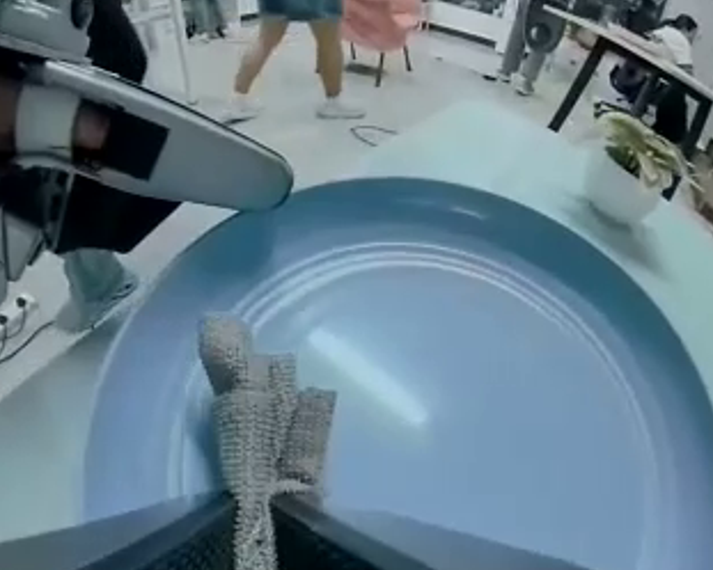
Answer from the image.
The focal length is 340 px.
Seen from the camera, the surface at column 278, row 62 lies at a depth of 2530 mm.
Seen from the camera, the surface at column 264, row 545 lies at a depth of 83 mm.
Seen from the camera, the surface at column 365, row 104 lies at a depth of 2087 mm.
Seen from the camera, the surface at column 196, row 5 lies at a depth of 2880 mm.
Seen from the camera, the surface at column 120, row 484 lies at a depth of 79 mm.
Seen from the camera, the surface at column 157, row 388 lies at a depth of 104 mm.
